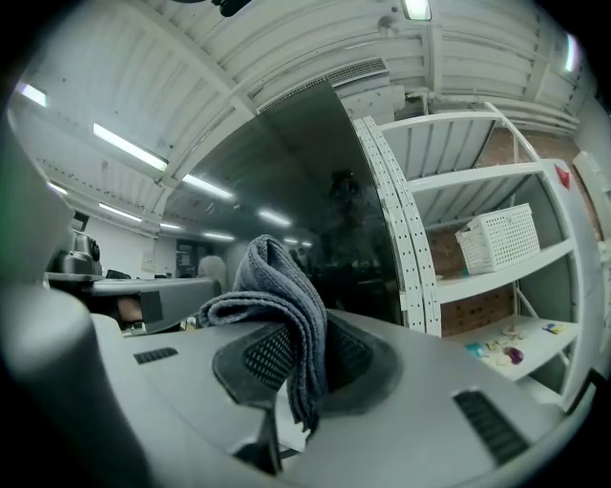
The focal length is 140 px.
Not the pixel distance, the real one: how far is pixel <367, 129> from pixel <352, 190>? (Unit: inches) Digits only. 28.9
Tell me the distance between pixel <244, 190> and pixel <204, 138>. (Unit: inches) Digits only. 80.6
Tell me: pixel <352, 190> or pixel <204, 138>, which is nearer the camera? pixel <352, 190>
